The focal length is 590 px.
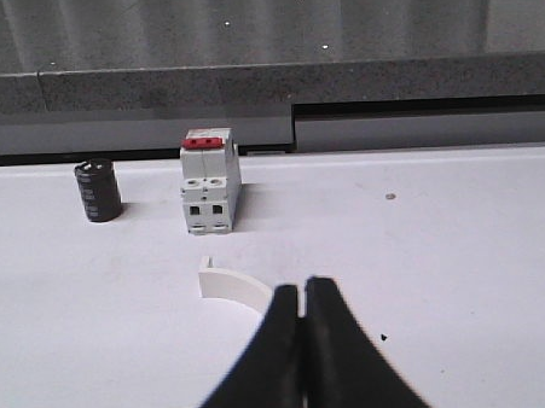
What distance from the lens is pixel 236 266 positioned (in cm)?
44.1

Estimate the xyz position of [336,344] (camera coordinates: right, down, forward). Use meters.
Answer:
(0.009, 0.021, 0.089)

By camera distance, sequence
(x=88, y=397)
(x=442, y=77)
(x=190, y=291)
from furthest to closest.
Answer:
(x=442, y=77)
(x=190, y=291)
(x=88, y=397)

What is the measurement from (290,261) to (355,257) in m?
0.05

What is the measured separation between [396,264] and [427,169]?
0.15 m

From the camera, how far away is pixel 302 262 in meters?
0.44

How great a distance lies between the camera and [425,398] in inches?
12.76

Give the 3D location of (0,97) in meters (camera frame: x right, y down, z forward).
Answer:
(-0.253, -0.100, 0.567)

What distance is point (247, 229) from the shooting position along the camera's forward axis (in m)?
0.48

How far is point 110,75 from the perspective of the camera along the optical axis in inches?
21.49

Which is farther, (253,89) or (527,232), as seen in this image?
(253,89)

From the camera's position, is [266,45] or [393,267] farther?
[266,45]

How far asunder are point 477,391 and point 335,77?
0.988ft

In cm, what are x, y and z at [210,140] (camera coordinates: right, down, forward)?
(-4.8, -4.9, 46.1)

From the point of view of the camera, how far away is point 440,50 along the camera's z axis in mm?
529

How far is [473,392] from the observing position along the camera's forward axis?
324 millimetres

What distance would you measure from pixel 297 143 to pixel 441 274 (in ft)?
0.75

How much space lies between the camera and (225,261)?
446 millimetres

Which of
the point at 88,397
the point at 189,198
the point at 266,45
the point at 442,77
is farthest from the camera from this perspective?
the point at 266,45

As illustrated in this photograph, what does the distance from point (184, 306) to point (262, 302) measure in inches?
2.18

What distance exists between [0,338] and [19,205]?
7.04 inches

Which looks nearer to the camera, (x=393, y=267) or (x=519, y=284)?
(x=519, y=284)

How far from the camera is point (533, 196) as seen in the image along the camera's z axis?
19.17 inches
